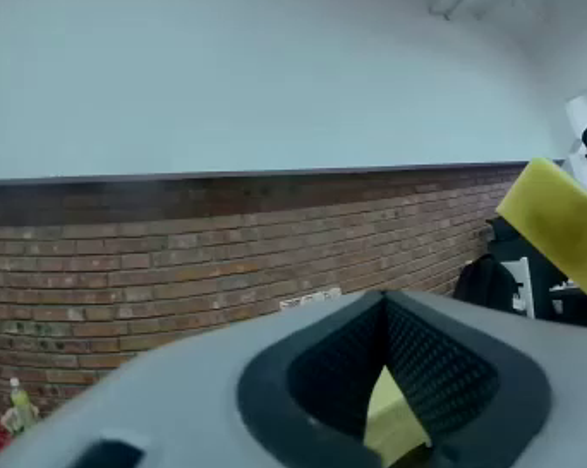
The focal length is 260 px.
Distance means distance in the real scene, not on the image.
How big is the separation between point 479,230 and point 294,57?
1.529 metres

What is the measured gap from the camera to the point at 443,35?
132.1 centimetres

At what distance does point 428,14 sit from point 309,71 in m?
1.304

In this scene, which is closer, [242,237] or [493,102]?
[242,237]

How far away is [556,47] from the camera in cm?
137.0

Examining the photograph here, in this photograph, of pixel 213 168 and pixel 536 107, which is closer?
pixel 213 168

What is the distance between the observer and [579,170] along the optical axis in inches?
65.75

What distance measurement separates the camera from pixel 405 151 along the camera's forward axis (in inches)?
45.02

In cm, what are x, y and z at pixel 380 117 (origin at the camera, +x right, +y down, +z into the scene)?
(40.7, -56.6, 112.2)

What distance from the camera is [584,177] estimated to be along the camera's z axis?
165.3cm

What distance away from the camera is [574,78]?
1.360 m

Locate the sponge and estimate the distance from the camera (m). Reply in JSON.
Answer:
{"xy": [570, 232], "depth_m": 0.141}

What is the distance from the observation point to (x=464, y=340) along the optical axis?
0.222ft

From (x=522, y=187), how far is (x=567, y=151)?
317.1cm

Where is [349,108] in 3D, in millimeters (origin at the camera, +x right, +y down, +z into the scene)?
(238, -575, 1080)

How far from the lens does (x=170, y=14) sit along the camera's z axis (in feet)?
2.913

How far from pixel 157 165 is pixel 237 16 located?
30.47 inches

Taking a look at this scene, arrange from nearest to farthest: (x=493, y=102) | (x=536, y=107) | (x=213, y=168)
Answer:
(x=213, y=168), (x=493, y=102), (x=536, y=107)
